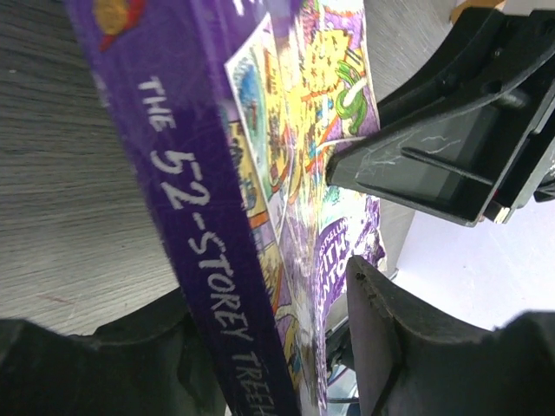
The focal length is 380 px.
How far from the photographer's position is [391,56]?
368 mm

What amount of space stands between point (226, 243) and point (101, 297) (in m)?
0.14

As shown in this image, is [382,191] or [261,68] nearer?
[261,68]

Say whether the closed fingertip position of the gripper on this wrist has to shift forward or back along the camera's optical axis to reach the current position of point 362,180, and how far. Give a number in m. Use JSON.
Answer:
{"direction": "forward", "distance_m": 0.023}

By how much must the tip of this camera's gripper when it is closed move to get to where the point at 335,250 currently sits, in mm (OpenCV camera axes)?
(21, 1, 23)

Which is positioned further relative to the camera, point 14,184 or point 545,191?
point 545,191

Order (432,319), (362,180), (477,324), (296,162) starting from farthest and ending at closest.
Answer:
(477,324), (362,180), (296,162), (432,319)

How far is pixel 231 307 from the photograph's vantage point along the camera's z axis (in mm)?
74

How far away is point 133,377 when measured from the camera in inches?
2.18

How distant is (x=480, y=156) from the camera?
0.18 meters

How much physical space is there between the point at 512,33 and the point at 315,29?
0.12m

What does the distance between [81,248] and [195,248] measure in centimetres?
11.3

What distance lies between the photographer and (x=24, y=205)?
135 mm

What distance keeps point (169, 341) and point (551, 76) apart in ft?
0.61

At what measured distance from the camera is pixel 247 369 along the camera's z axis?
0.270ft

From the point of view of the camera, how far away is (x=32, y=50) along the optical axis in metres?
0.12

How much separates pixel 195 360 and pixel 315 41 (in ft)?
0.36

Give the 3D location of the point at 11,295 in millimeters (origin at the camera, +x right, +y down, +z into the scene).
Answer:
(-98, 32, 143)

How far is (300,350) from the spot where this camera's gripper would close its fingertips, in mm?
57

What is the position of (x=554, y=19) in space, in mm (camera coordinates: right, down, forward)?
(118, -81, 152)

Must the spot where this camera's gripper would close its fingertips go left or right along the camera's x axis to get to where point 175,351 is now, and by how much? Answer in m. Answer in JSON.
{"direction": "left", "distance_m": 0.024}

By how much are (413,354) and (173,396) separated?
4.3 cm

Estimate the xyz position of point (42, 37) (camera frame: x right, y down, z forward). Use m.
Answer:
(-0.074, -0.054, 0.121)

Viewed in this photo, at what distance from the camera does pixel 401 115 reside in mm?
191

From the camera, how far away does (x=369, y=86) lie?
17.2cm

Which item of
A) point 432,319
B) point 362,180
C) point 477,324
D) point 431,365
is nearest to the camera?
point 431,365

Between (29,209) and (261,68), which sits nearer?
(261,68)
